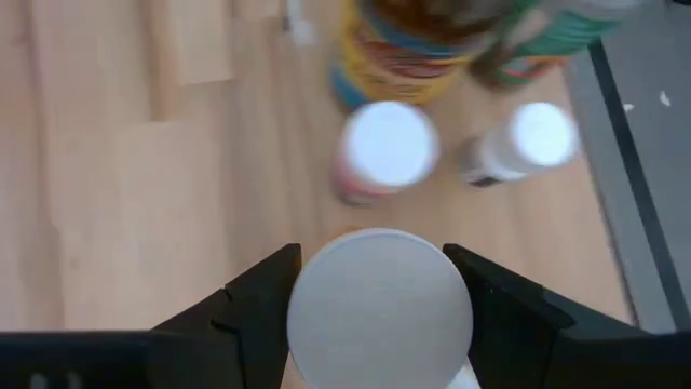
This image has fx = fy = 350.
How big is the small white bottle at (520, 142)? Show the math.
Real span ≈ 7.1 cm
Opposite edges: (461, 163), (575, 124)
Apparent span = √((575 − 461)² + (163 − 124)²) = 120 px
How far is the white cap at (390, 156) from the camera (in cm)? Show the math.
Real span ≈ 3.7 cm
Opposite edges: (390, 102), (390, 187)
Apparent span = 187 − 102 = 85 px
Distance from the camera = focal length × real span / apparent span = 350 × 3.7 / 85 = 15.2 cm
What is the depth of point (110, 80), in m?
0.26
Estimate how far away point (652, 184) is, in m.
1.23
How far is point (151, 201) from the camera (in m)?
0.25
